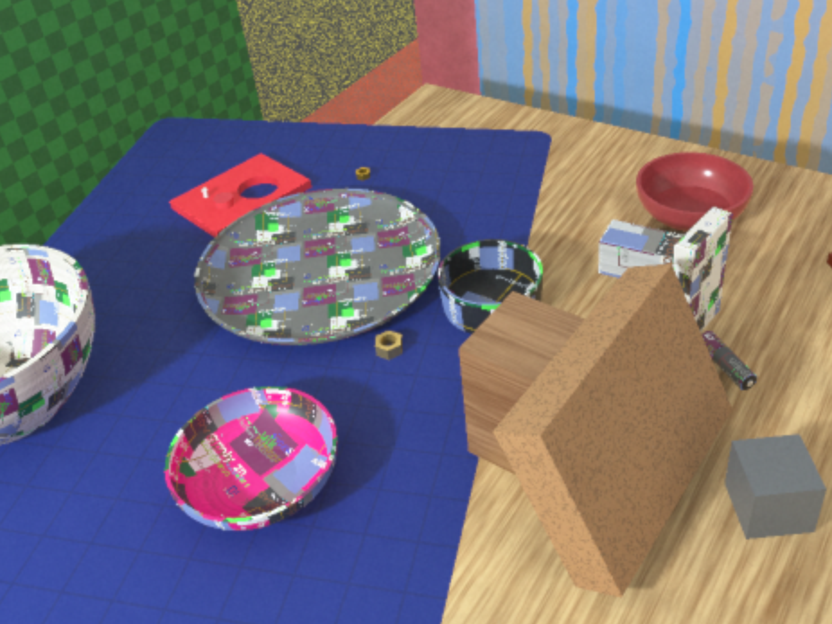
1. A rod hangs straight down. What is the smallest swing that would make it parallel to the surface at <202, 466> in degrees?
About 60 deg.
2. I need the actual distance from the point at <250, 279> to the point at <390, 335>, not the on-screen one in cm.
About 15.0 centimetres.
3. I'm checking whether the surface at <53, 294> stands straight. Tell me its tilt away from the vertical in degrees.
About 21 deg.
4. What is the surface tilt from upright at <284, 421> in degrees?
About 56 deg.
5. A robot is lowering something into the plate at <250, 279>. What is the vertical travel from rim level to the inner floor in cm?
About 1.3 centimetres.
